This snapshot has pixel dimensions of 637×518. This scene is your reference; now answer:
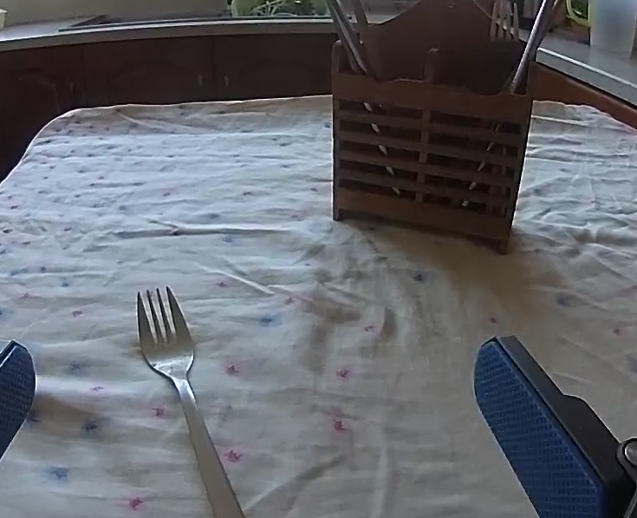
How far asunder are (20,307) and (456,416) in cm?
25.9

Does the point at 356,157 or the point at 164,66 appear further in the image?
the point at 164,66

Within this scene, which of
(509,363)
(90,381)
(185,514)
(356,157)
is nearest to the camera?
(509,363)

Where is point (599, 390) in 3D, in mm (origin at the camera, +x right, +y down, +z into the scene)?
(154, 75, 258)

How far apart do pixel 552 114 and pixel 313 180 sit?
1.298ft

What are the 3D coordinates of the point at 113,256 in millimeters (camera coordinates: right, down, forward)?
(-143, 0, 357)

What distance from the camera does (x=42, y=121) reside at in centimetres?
130.8

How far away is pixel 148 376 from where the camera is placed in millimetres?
260

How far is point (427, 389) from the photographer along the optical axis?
26.4cm

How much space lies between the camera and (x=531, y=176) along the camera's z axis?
51.4 centimetres

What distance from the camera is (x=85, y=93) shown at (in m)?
1.285

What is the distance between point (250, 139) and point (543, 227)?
12.89 inches

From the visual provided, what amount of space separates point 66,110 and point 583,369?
1.401 metres

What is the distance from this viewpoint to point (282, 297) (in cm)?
32.9

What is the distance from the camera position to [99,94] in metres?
1.291

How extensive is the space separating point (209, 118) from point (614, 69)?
2.435ft

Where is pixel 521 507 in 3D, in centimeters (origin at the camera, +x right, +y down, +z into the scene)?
(8.8, 10.7, 19.9)

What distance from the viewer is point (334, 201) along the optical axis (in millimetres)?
424

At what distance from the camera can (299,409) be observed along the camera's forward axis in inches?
9.77

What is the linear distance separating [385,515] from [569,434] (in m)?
0.140

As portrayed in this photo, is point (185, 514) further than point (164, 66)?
No

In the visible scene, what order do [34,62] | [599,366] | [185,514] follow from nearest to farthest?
[185,514], [599,366], [34,62]

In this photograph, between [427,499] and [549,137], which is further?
[549,137]
